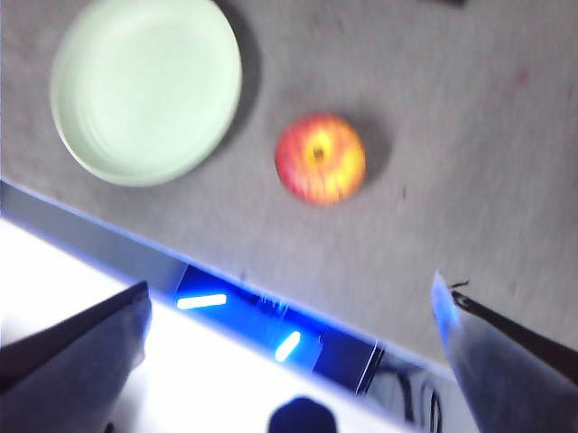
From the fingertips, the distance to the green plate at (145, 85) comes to 34.8 cm.
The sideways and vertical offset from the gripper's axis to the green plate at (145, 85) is 14.9 cm left and 4.6 cm up.
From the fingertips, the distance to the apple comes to 18.7 cm.
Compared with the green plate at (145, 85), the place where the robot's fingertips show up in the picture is lower.
